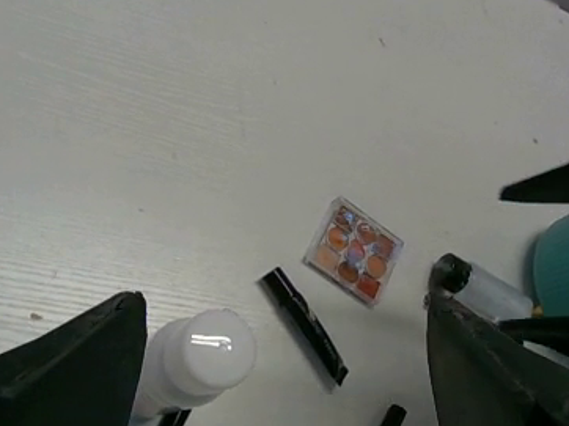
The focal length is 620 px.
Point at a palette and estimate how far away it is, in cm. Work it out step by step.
Pixel: (354, 250)
Edge pixels: (319, 227), (390, 274)
Size in the image = √((390 − 319)² + (274 − 227)²) = 85 px
True size ≈ 7.2 cm
Distance = focal length × true size ÷ size in the image = 620 × 7.2 ÷ 85 = 52.5 cm
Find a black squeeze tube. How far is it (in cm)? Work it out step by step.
Pixel: (277, 285)
Edge pixels: (269, 273), (345, 374)
Size in the image = √((345 − 269)² + (374 − 273)²) = 126 px
True size ≈ 9.4 cm
Distance = focal length × true size ÷ size in the image = 620 × 9.4 ÷ 126 = 46.3 cm
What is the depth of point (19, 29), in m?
0.437
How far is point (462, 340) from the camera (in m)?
0.114
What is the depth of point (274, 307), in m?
0.464
